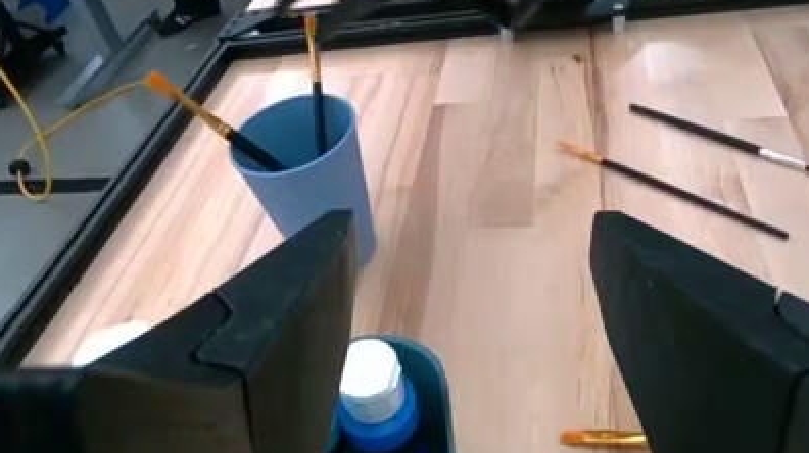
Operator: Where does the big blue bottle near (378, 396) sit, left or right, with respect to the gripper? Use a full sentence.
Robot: From the hand's current position, the big blue bottle near (378, 396) is to the left.
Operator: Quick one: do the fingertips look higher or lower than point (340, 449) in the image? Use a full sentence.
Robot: The fingertips are higher in the image.
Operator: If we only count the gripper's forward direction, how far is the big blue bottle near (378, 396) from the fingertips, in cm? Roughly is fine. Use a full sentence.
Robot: The forward offset of the big blue bottle near (378, 396) from the gripper's fingertips along the approach axis is 11cm.
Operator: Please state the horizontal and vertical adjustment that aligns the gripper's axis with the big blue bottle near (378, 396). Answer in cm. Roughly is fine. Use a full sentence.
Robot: In the tool frame, pointing the fingers straight at the big blue bottle near (378, 396) calls for a shift of 3cm to the left and 13cm down.
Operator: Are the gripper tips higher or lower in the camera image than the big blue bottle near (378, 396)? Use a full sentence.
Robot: In the camera image, the gripper tips appear higher than the big blue bottle near (378, 396).
